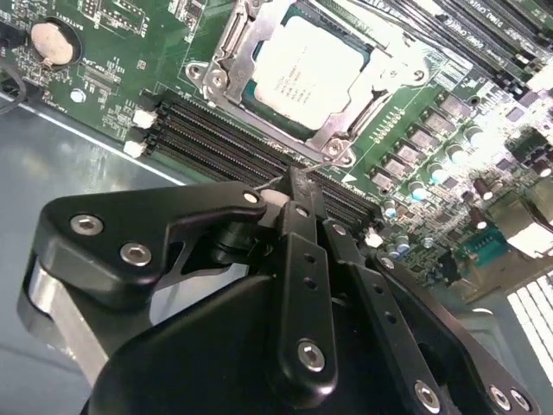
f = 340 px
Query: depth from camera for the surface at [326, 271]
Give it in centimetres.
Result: approx. 9.3 cm
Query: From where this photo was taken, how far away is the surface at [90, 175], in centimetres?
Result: approx. 18.4 cm
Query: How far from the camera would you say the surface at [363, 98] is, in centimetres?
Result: approx. 16.7 cm
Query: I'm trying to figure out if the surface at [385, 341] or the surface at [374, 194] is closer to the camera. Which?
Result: the surface at [385, 341]
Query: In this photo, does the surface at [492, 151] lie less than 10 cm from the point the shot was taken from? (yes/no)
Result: no
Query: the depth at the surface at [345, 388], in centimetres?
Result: approx. 6.9 cm
